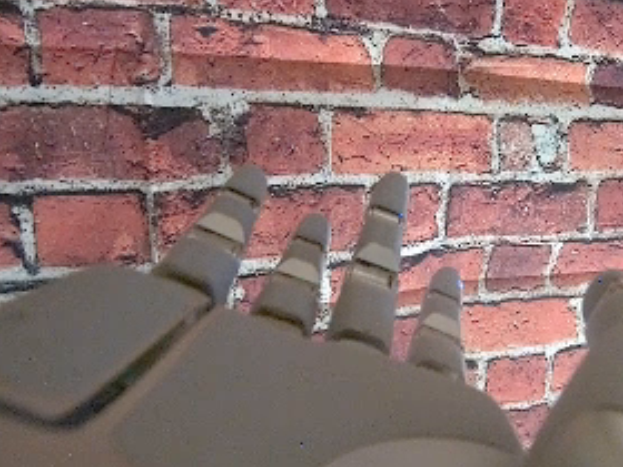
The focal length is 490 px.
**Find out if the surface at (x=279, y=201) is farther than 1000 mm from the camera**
no

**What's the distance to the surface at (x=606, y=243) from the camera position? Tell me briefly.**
Somewhere near 572 mm.

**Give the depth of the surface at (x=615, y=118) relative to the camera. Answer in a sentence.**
It's roughly 556 mm from the lens.

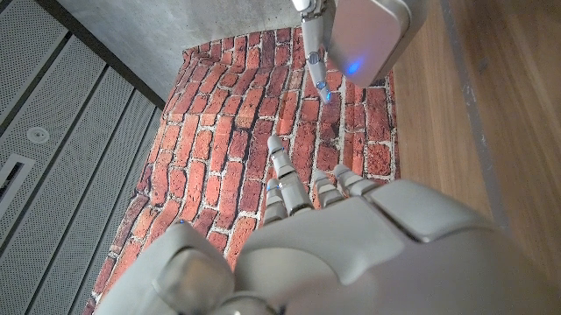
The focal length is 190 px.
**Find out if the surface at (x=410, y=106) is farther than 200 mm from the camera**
yes

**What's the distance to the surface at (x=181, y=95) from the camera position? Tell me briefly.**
Somewhere near 775 mm.

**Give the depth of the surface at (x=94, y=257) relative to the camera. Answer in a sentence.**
It's roughly 1187 mm from the lens.

